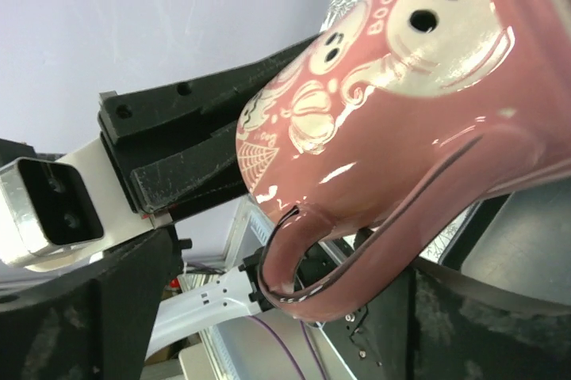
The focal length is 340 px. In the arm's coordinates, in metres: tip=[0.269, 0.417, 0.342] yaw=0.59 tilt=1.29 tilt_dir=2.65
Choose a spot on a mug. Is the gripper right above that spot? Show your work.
Mug: pixel (425, 115)
Spot straight below the gripper: (561, 235)
Offset right in the image ≈ 0.077 m (measured parallel to the ground, though from here the point appears left of the landing spot)
Offset up in the image ≈ 0.030 m
Image right, in the arm's axes = (cos(yaw), sin(yaw)) = (cos(0.59), sin(0.59)) = (0.831, 0.556)
Image up, in the arm's axes = (-sin(yaw), cos(yaw)) = (-0.556, 0.831)
Move = offset right × image right + offset up × image up = 0.077 × (0.831, 0.556) + 0.030 × (-0.556, 0.831) = (0.047, 0.068) m
New position = tip + move = (0.269, 0.417) + (0.047, 0.068) = (0.316, 0.485) m
Distance to move = √(0.047² + 0.068²) = 0.083 m
Lined up (within 0.02 m)? 0.083 ≥ 0.02, so no
